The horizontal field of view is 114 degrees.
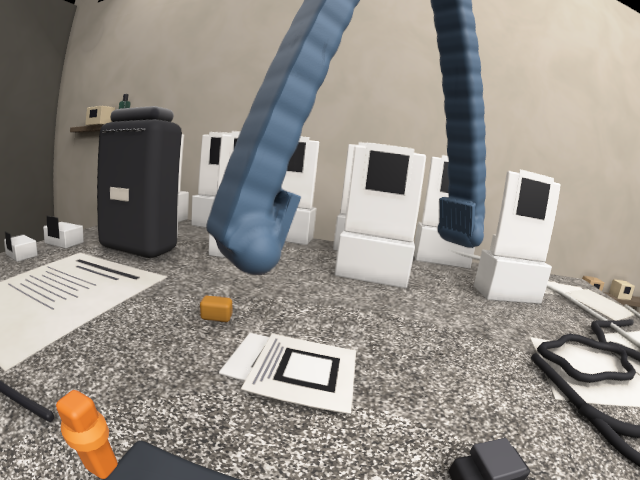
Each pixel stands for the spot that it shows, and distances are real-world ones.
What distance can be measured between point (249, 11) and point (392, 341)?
1950mm

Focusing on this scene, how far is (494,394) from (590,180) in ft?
5.863

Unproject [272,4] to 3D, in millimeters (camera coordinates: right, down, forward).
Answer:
(-283, -1403, 1550)

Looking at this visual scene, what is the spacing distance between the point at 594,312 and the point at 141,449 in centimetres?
112.1

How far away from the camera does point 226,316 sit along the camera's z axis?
575mm

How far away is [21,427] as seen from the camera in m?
0.219

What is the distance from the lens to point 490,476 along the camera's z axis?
0.233 meters

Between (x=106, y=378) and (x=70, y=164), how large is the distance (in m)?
2.565

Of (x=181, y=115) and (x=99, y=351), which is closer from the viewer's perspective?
(x=99, y=351)

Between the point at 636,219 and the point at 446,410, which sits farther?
the point at 636,219

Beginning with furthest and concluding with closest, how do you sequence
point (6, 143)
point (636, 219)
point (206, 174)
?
point (6, 143)
point (636, 219)
point (206, 174)

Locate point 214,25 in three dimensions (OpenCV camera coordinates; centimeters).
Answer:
(-66.0, -134.2, 163.2)

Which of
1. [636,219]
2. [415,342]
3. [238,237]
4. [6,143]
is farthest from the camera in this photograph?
[6,143]

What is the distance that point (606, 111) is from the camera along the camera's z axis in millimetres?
1312

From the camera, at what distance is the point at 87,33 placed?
178.1 cm

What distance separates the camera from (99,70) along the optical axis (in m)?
1.830

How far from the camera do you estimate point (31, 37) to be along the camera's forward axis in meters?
1.441

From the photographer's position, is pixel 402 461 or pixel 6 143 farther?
pixel 6 143

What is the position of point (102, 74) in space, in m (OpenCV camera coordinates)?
(-1.654, -1.258, 1.832)

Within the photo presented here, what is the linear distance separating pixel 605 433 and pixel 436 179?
3.221ft

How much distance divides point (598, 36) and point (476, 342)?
2174 millimetres

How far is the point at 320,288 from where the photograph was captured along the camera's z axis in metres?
0.811

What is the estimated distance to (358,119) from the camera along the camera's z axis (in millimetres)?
1630
